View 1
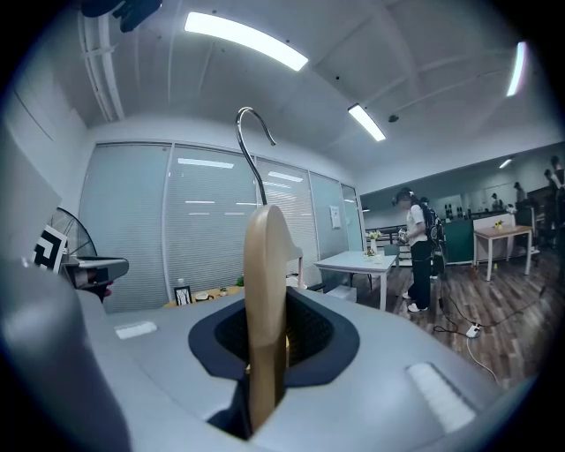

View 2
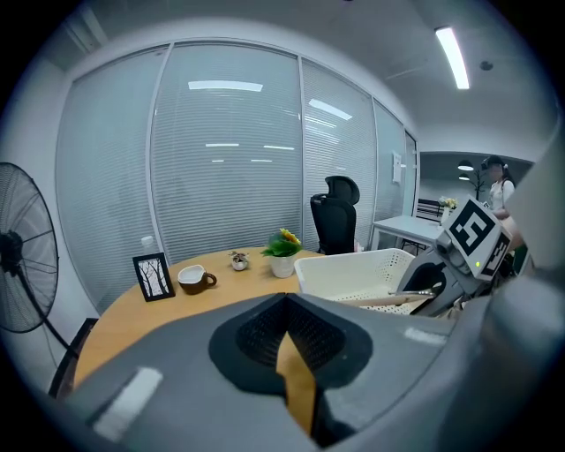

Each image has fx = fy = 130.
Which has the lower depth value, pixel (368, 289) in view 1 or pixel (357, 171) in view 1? Pixel (368, 289) in view 1
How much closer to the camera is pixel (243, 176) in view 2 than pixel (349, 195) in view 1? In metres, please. 2.30 m
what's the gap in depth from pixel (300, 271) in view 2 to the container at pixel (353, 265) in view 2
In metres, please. 0.07 m
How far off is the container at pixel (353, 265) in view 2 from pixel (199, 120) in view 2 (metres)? 1.10 m
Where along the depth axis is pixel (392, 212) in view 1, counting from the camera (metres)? 3.35 m
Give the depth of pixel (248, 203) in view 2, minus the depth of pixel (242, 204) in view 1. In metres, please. -0.70 m
